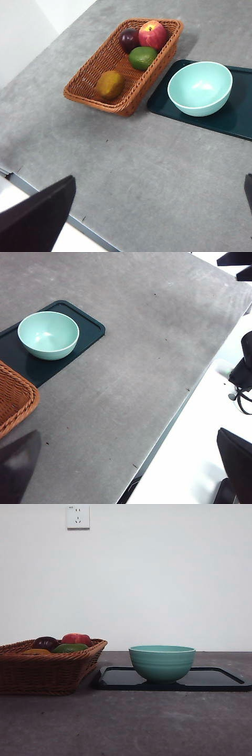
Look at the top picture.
What's the sideways correction so the jaws line up with the bowl at column 200, row 88? Use a full sentence.

The TCP must translate sideways to align with the bowl at column 200, row 88, by 0.083 meters right.

How far off is the fruit at column 110, row 84 from the hand's fingertips? Use a full sentence.

The gap from the gripper tips to the fruit at column 110, row 84 is around 0.440 meters.

After going 0.2 meters forward, am I still short of the bowl at column 200, row 88? Answer yes or no.

yes

